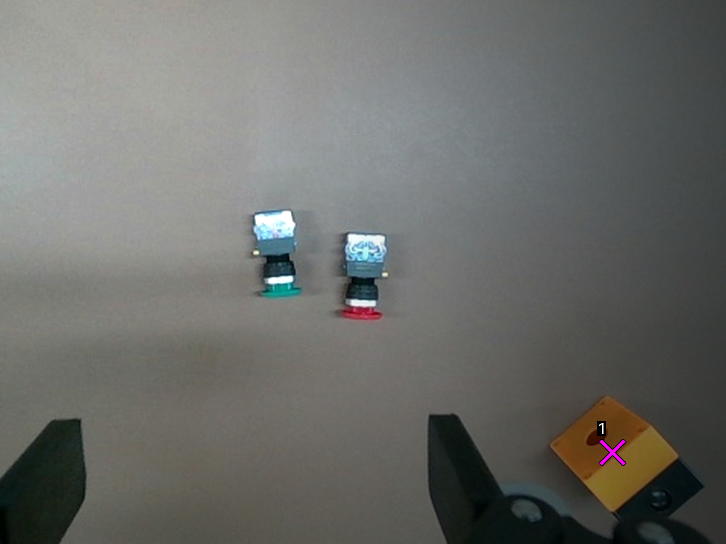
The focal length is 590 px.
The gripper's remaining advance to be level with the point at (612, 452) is 28.8 centimeters.
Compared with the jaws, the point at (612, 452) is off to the right.
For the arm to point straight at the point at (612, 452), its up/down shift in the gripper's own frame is 17.0 centimeters down.
